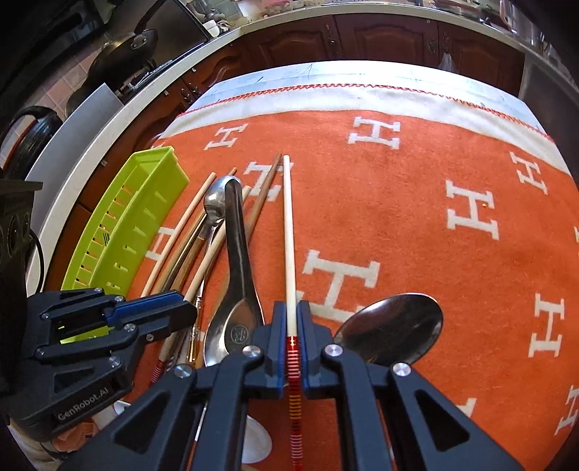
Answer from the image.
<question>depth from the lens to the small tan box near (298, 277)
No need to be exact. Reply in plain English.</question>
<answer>I can't answer that: there isn't a small tan box in the photo.</answer>
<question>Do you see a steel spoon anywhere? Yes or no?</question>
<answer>yes</answer>
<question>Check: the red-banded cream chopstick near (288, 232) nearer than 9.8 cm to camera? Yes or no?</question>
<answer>no</answer>
